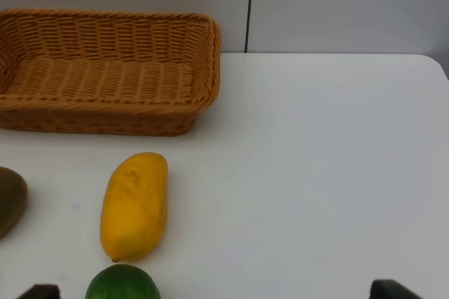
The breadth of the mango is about 6cm.
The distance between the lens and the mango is 41cm.
